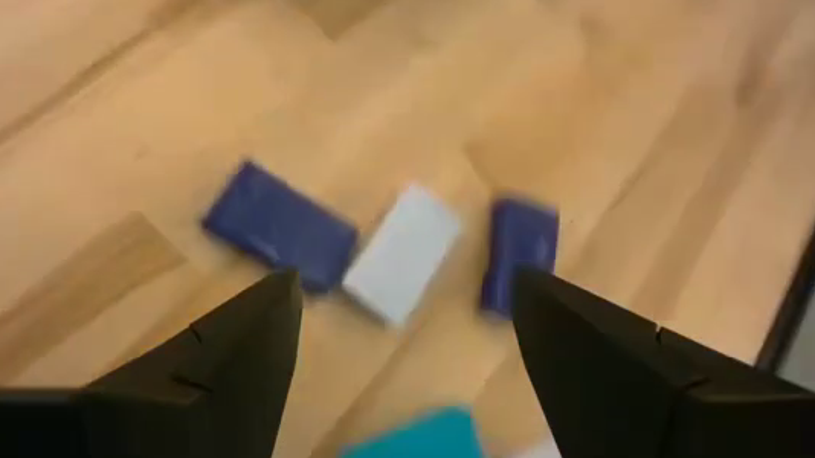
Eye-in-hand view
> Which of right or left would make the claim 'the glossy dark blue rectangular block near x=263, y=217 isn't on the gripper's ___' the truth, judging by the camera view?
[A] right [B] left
A
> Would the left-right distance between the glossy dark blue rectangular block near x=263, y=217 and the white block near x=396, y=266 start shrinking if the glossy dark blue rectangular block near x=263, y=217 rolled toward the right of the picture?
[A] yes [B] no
A
